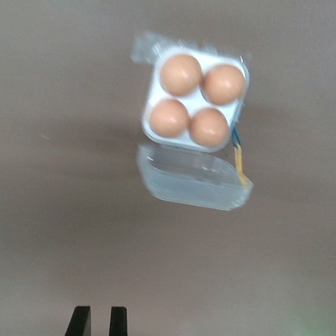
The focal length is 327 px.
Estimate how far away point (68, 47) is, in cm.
35.3
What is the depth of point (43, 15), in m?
0.338
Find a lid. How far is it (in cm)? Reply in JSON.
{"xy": [193, 179], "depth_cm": 42.1}
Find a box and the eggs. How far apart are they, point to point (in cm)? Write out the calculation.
Box: pixel (146, 115), depth ≈ 37.0 cm
Eggs: pixel (182, 73), depth ≈ 32.0 cm
Offset across the image ≈ 4.2 cm
Depth offset = 37.0 - 32.0 = 5.0 cm
Distance = √(offset across the image² + depth offset²) = √(4.2² + 5.0²) = 6.5 cm
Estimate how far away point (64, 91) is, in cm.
37.3
